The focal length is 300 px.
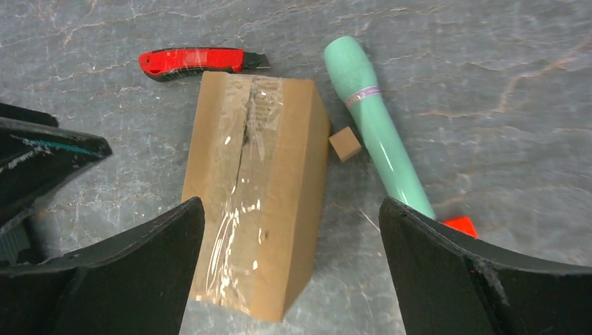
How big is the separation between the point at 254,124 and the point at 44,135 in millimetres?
124

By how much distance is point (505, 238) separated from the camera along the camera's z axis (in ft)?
0.938

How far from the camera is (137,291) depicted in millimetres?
86

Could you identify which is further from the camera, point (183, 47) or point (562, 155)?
point (183, 47)

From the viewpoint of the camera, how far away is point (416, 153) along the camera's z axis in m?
0.313

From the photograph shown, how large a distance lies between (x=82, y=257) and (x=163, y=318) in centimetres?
4.0

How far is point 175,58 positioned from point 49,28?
258 millimetres

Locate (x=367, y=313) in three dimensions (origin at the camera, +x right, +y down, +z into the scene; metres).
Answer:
(0.075, 0.148, 0.307)

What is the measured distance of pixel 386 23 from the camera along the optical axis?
1.104ft

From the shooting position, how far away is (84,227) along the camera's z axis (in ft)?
1.321

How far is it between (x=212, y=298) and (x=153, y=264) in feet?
0.465

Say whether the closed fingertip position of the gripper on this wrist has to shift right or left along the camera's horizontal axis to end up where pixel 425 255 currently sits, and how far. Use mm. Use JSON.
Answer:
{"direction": "right", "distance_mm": 44}

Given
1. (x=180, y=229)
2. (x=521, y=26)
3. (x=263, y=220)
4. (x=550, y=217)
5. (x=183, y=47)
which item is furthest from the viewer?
(x=183, y=47)

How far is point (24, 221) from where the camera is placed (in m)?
0.415

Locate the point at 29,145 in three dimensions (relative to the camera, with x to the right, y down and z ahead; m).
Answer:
(-0.133, -0.012, 0.151)

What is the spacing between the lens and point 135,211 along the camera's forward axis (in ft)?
1.268

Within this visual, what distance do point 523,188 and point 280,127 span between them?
0.244 metres

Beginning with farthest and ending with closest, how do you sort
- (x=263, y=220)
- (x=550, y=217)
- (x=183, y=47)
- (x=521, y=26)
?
1. (x=183, y=47)
2. (x=521, y=26)
3. (x=550, y=217)
4. (x=263, y=220)

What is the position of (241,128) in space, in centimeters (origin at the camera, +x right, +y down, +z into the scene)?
(-4.0, -3.1, 22.9)

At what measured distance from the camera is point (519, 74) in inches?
11.77

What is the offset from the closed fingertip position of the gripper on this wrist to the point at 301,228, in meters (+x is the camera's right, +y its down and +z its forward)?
(0.007, 0.030, 0.087)

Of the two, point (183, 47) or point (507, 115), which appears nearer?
point (507, 115)

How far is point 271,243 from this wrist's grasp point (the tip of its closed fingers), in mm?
77

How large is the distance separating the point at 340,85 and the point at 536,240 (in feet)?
0.777

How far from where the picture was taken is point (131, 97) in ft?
1.338

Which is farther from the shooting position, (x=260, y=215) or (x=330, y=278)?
(x=330, y=278)

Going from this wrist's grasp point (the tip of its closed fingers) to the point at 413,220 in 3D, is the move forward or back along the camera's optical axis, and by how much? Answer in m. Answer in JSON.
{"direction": "back", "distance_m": 0.040}
